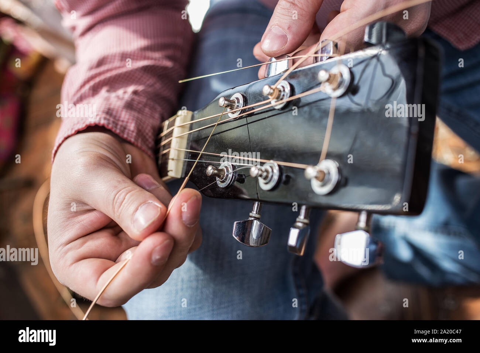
How far apart, point to point, are point (335,84) and the chrome tuning key @ (359,244), in millimeters? Leave out the unit.
Answer: 92
Checking: how far is the chrome tuning key @ (359,244) from my camera right now, in millimeters? Leave out the unit.
Answer: 211
Where along the depth axis is point (319,185), counting from the camera, in millimeters? Leave out the unit.
Answer: 230
